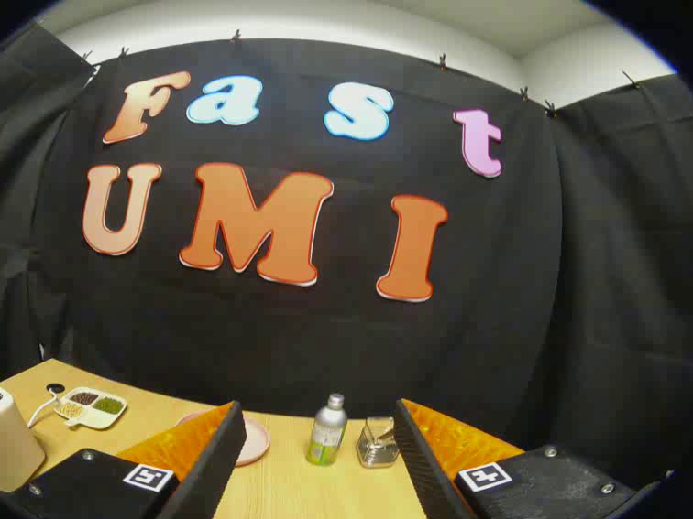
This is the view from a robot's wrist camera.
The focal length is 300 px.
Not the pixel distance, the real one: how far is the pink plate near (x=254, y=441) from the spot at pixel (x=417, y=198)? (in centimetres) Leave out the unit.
78.3
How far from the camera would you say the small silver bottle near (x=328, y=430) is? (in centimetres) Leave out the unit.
42.7
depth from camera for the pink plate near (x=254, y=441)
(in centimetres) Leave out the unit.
47.3
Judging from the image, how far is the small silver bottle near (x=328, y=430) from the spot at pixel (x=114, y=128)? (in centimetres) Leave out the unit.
111.9
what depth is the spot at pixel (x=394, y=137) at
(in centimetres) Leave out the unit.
79.8
